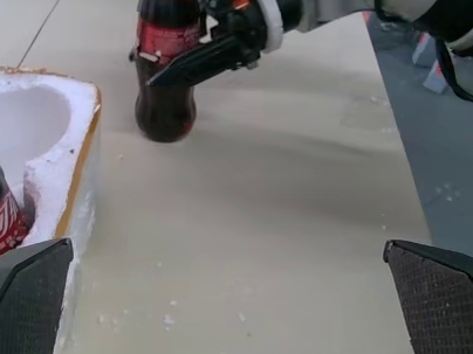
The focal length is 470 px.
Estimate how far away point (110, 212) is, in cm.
35.7
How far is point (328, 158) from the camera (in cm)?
41.5
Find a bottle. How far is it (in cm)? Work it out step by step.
Location: (170, 6)
Edge pixels: (138, 38), (198, 41)
Apparent size = √((198 − 138)² + (41 − 38)²) = 60 px
Real size ≈ 4.6 cm
Depth = focal length × real size / apparent size = 470 × 4.6 / 60 = 36.0 cm
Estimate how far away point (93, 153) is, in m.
0.306
